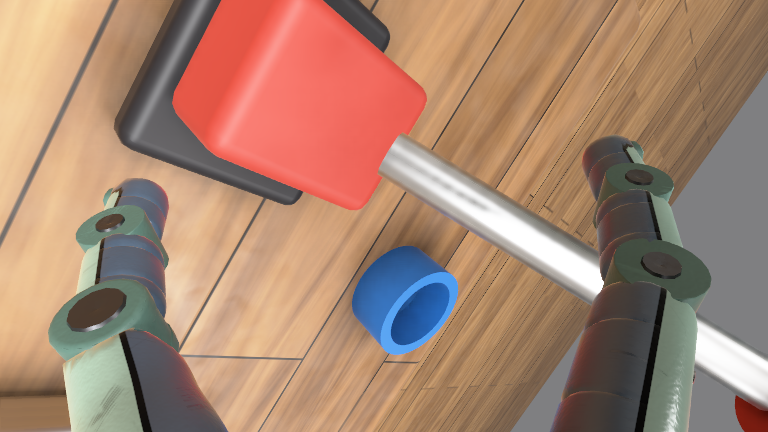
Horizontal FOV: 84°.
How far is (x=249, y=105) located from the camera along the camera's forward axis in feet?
0.57

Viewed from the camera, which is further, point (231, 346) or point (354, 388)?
point (354, 388)

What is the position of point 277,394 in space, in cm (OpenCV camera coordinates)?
(-10.7, 18.0, 43.4)

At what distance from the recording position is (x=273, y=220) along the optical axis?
1.087ft

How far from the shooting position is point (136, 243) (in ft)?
0.24

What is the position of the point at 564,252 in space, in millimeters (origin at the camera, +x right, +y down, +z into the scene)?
(69, 14, 165)

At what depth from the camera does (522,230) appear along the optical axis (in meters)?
0.17

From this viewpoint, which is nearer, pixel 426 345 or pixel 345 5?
pixel 345 5

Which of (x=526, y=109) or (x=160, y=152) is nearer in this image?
(x=160, y=152)

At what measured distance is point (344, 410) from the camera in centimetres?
52.6

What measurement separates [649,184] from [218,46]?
7.18 inches

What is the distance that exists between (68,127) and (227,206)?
103mm

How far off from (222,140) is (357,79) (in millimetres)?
67

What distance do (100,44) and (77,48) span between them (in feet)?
0.03

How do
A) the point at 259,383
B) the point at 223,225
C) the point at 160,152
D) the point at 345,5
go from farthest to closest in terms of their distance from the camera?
the point at 259,383
the point at 223,225
the point at 345,5
the point at 160,152

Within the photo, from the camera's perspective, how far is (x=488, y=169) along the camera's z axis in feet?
1.54

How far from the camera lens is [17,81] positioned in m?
0.20

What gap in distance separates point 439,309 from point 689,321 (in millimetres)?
419

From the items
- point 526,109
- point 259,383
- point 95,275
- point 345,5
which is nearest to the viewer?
point 95,275

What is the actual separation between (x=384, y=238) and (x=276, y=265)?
112 mm

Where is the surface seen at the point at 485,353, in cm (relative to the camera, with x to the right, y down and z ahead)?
(63.8, 86.4, 270.8)

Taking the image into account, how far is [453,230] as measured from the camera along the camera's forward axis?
0.48 metres

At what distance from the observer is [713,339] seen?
163 millimetres
